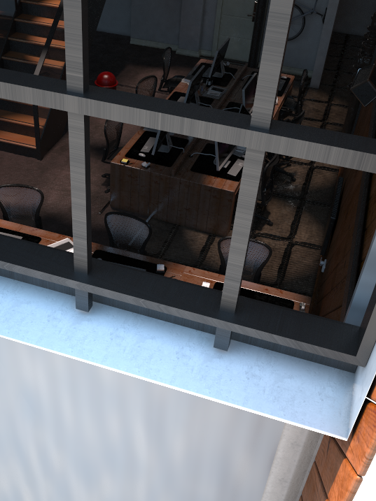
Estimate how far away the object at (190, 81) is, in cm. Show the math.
Edge pixels: (179, 82), (201, 77)
True span ≈ 38.4 cm
Span in pixels = √((201 - 179)² + (82 - 77)²) = 23 px
Focal length ≈ 620 px
Depth = focal length × true span / span in pixels = 620 × 38.4 / 23 = 1035.1 cm
